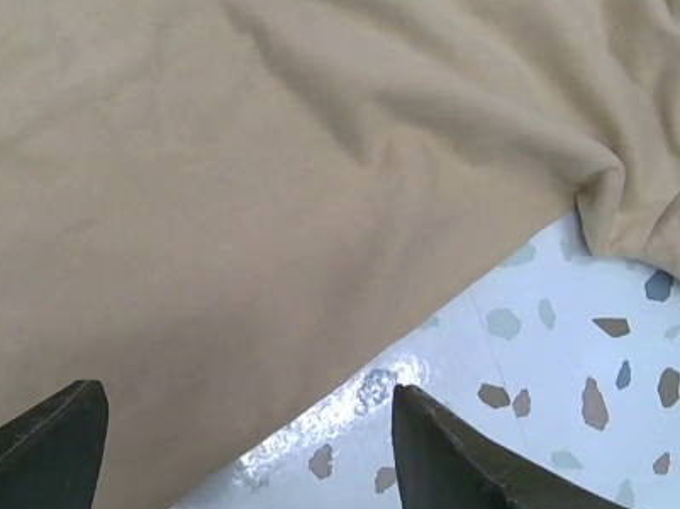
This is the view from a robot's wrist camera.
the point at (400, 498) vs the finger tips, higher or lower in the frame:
Lower.
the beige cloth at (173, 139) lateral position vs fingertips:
Left by 2.5 cm.
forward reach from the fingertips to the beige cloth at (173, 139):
9.0 cm.
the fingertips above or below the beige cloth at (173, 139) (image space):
Below.
